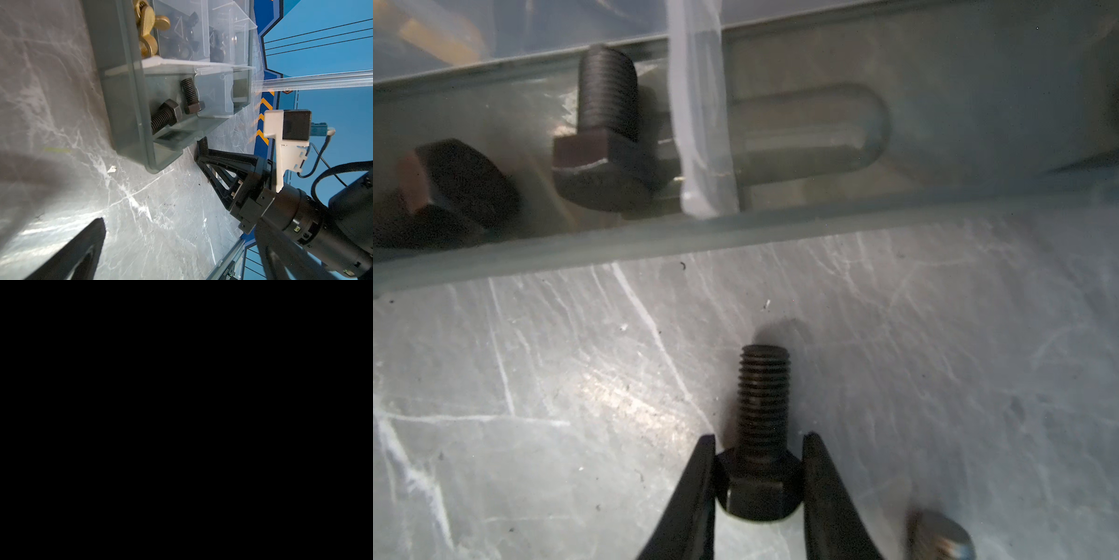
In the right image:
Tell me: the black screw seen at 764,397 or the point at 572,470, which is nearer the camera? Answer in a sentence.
Weighing the black screw seen at 764,397 against the point at 572,470 for camera distance, the nearer is the black screw seen at 764,397.
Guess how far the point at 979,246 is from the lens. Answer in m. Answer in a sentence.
The distance between the camera and the point at 979,246 comes out to 0.093 m.
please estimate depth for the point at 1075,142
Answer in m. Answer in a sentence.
The distance between the lens and the point at 1075,142 is 0.087 m.
